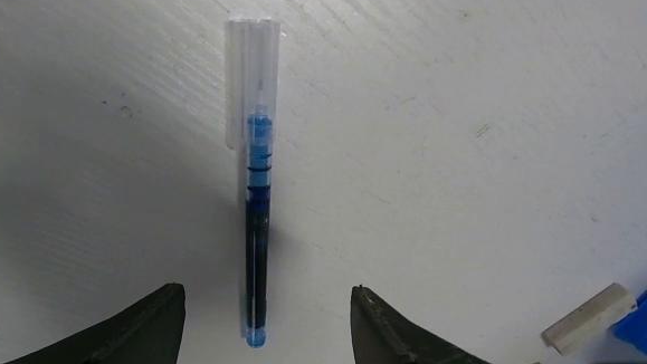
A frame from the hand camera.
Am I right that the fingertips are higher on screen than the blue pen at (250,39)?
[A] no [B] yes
[A] no
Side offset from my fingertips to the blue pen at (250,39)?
Left by 0.5cm.
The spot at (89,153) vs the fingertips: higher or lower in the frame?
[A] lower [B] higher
[B] higher
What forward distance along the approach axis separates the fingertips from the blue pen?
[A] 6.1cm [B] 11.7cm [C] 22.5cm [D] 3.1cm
[A] 6.1cm
